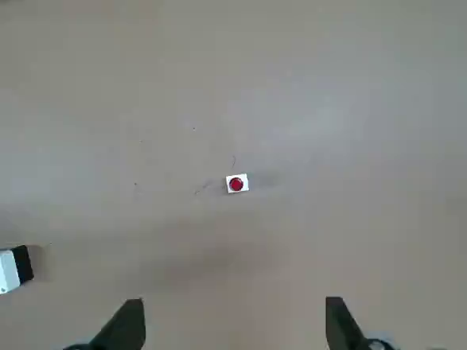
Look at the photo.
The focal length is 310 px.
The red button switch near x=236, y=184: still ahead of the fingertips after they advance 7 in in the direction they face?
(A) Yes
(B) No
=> A
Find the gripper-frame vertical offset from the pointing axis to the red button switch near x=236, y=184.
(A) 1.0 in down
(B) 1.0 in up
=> B
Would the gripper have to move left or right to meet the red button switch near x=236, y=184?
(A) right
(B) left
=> B
